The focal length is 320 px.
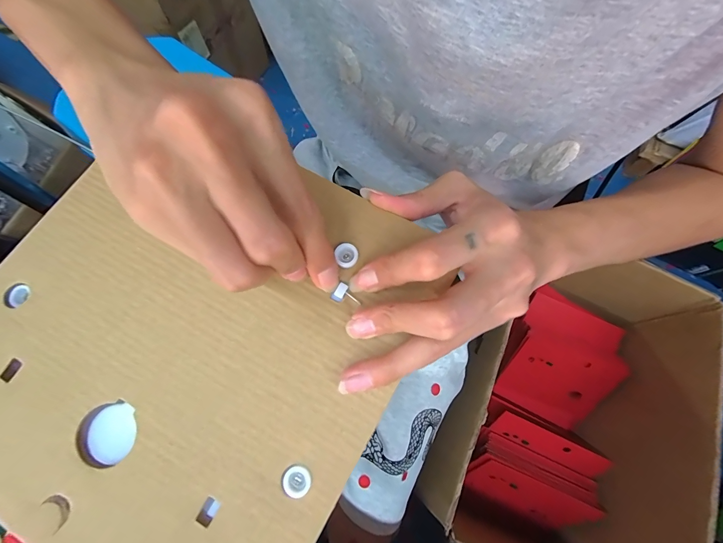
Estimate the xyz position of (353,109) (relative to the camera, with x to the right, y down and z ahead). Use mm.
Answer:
(-7, -146, 289)

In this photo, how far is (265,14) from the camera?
21.6 cm

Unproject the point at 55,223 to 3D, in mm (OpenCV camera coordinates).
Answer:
(-176, -27, 185)

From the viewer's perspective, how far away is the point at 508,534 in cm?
65.1

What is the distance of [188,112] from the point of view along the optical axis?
105 millimetres

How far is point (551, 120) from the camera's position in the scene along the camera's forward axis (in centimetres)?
18.3

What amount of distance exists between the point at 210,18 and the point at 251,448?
125.7cm

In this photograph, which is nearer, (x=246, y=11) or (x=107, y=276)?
(x=107, y=276)

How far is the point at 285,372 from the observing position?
159mm

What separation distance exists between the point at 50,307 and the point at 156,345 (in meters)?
0.06

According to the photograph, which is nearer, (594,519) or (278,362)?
(278,362)

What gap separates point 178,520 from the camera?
14.4cm

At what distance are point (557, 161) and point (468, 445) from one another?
39.9 cm

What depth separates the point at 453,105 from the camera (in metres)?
0.19

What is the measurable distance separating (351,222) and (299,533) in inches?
5.89

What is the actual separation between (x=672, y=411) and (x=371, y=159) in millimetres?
678

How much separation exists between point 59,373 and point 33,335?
0.03 metres

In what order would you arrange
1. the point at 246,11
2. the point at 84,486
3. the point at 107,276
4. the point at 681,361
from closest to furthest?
1. the point at 84,486
2. the point at 107,276
3. the point at 681,361
4. the point at 246,11

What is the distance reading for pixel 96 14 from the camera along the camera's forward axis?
0.16m

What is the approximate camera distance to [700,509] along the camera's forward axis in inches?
17.74

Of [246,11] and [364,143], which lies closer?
[364,143]

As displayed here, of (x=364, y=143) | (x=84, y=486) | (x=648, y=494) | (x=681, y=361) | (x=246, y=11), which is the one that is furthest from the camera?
(x=246, y=11)

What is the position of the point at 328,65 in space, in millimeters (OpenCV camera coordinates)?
(-27, -165, 258)
